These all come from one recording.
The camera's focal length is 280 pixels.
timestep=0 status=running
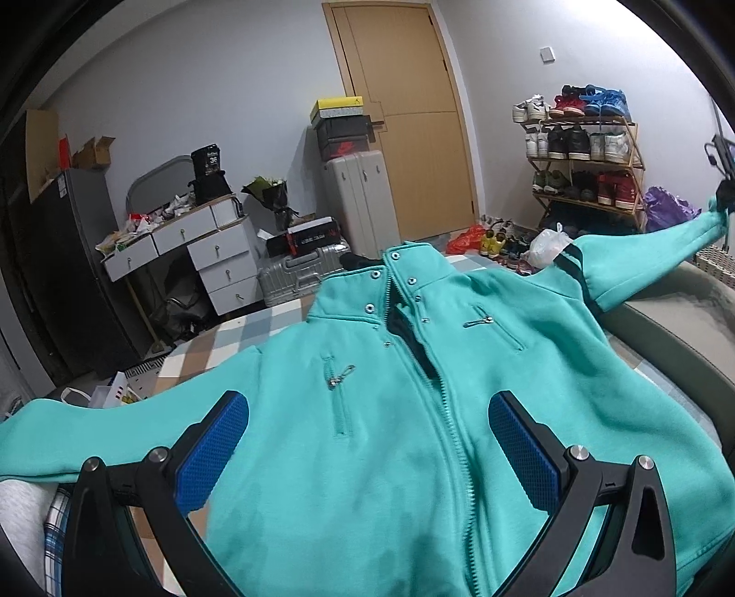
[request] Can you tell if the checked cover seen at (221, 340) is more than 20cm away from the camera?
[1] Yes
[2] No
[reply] 1
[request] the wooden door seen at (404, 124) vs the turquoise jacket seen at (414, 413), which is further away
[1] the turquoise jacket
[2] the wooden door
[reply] 2
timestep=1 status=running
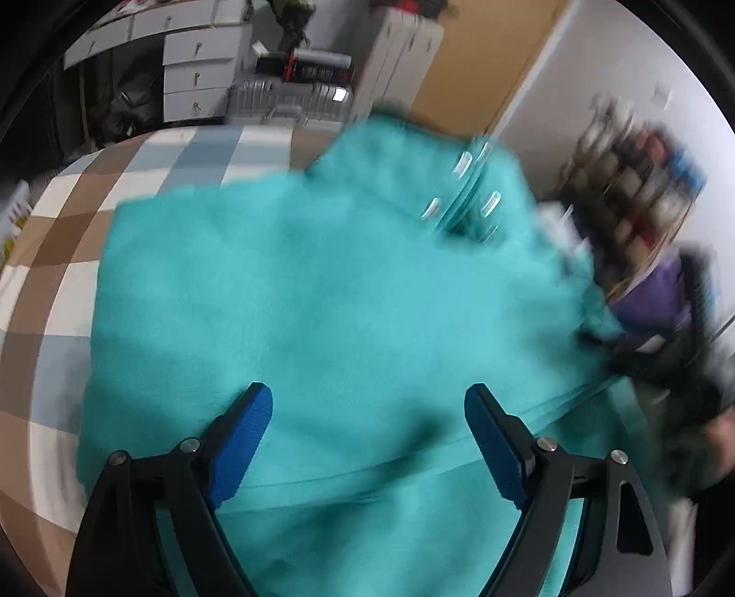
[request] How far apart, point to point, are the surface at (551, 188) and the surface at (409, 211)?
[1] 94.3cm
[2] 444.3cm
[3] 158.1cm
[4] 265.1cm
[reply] 3
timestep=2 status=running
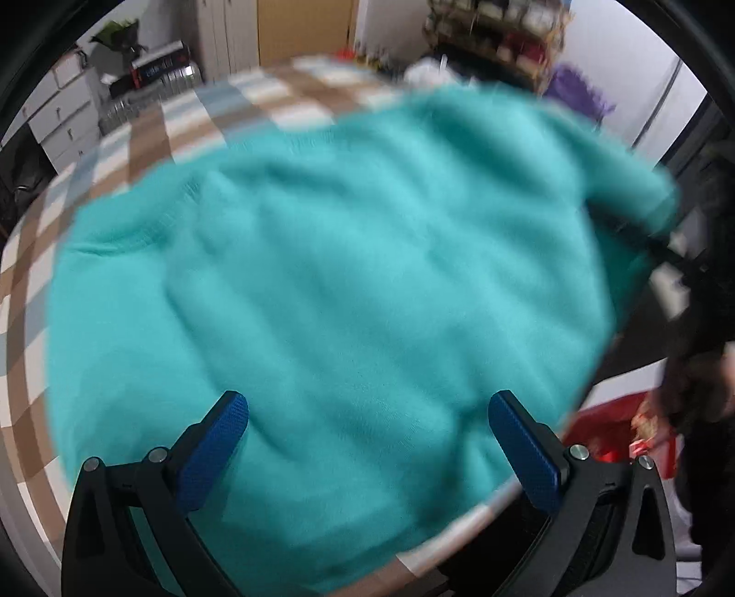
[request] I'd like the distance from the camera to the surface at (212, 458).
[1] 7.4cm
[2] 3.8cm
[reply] 1
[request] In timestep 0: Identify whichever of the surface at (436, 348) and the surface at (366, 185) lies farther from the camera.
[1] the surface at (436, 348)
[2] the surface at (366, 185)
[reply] 2
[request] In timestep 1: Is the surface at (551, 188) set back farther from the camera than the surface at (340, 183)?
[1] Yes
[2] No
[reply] 1
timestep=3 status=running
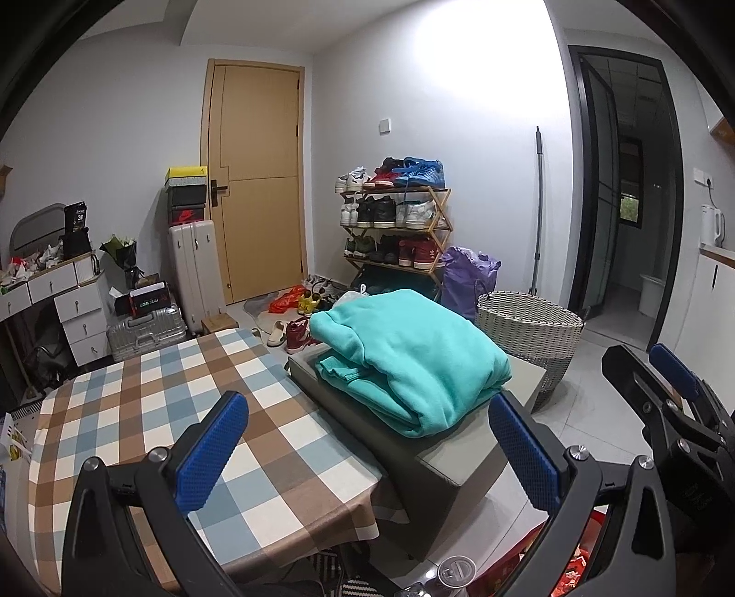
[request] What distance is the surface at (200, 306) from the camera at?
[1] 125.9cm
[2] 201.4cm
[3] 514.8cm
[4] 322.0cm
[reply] 1
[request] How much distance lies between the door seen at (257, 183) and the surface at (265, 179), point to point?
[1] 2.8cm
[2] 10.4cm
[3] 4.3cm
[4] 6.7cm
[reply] 4
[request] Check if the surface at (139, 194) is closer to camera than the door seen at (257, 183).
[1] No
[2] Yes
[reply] 2
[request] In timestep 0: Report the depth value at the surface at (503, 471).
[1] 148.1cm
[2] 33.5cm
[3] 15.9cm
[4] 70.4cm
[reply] 3
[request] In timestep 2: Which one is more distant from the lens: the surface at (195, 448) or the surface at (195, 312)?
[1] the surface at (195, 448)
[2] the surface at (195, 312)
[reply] 2
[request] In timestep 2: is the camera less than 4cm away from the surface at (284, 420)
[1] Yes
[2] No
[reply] 2
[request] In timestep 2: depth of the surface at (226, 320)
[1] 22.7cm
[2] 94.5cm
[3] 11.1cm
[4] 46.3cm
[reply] 3
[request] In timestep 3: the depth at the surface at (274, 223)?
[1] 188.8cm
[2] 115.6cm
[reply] 1
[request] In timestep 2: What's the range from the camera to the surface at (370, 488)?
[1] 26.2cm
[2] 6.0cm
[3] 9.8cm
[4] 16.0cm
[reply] 3
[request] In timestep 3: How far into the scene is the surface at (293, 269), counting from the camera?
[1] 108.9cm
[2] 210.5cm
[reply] 2
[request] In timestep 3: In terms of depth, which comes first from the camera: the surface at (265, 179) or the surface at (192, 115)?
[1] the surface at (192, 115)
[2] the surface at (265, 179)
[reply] 1
